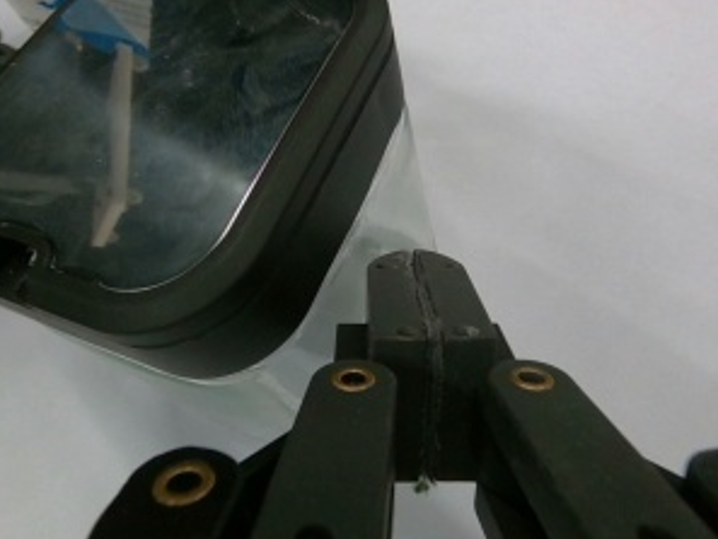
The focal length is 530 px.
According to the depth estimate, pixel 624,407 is 127 millimeters from the camera.
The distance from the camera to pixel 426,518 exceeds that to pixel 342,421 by 62 millimeters.
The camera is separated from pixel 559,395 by 67 millimeters.
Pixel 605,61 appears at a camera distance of 184 millimeters.
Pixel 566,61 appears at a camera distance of 189 millimeters.
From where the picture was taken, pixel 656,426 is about 123 millimeters away.
